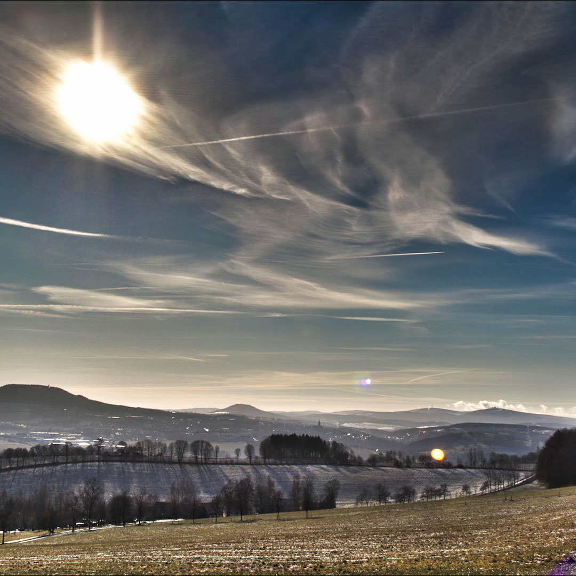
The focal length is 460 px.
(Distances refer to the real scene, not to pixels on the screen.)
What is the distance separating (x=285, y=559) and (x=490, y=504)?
2292 inches

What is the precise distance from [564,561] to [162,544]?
37.8 meters

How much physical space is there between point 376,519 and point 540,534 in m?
36.3

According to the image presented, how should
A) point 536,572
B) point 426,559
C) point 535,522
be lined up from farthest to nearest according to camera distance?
point 535,522, point 426,559, point 536,572

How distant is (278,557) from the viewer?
31312 mm

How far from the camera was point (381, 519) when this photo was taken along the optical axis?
211 feet

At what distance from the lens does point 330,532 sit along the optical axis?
51438 millimetres

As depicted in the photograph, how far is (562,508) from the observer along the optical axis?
51250 millimetres

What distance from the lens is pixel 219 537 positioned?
5206 cm

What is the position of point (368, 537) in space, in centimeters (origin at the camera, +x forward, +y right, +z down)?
(4238, 741, 2306)

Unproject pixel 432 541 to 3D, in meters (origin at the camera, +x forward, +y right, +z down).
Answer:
(36.31, 11.41, 20.02)

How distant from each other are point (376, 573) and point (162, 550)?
2380 cm

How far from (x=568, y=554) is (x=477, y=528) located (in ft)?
59.2

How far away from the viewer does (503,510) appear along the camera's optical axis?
199ft

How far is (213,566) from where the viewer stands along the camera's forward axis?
94.4ft

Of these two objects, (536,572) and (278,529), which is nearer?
(536,572)

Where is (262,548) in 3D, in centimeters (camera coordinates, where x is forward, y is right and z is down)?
(3756, -212, 2132)

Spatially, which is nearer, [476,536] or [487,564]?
[487,564]

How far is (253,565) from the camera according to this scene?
28156mm

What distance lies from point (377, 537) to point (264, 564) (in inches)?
689

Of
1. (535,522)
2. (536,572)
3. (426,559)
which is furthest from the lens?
(535,522)

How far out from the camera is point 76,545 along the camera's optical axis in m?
56.2

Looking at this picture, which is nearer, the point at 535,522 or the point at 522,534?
the point at 522,534
